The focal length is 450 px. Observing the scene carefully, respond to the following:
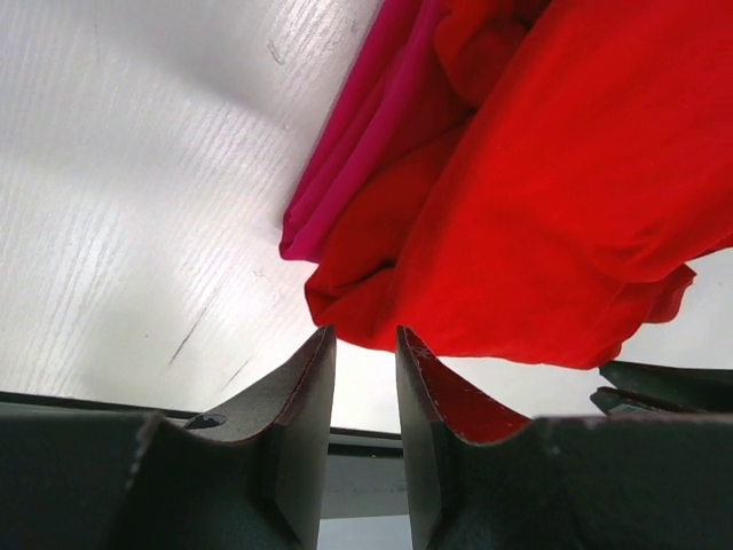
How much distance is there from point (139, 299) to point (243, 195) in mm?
76

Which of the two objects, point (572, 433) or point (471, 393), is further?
point (471, 393)

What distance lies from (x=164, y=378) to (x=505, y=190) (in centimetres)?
21.7

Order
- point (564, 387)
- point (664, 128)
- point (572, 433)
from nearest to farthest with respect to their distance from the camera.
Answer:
point (572, 433) → point (664, 128) → point (564, 387)

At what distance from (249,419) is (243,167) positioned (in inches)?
5.18

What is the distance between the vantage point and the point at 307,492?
89mm

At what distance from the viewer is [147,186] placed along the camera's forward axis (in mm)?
175

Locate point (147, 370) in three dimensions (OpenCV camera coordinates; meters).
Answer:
(-0.125, 0.050, 0.250)

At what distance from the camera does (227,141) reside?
172mm

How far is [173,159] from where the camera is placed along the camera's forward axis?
170 millimetres

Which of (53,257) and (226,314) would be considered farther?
(226,314)

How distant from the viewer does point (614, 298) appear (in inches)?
9.19

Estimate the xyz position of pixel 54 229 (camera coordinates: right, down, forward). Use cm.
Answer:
(-12.5, -2.1, 17.7)

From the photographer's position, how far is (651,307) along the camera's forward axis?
257 millimetres

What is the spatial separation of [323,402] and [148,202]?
0.391 ft

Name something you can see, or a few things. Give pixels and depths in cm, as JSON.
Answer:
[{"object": "magenta-pink t-shirt", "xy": [368, 138], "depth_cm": 15.8}]

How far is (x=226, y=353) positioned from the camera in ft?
0.851

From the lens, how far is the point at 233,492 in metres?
0.052
